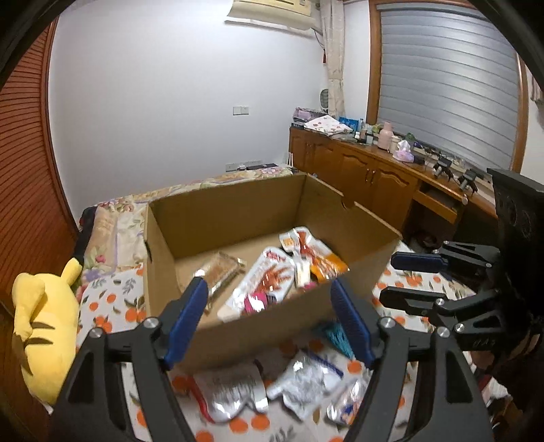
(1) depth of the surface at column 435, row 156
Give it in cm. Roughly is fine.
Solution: 120
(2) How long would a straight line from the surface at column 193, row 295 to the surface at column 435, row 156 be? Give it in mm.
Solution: 1834
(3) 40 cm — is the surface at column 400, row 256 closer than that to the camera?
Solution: yes
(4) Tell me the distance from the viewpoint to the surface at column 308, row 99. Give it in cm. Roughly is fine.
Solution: 210
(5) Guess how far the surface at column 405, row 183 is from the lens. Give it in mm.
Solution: 1192
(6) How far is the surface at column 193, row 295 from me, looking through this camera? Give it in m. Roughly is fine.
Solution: 0.10
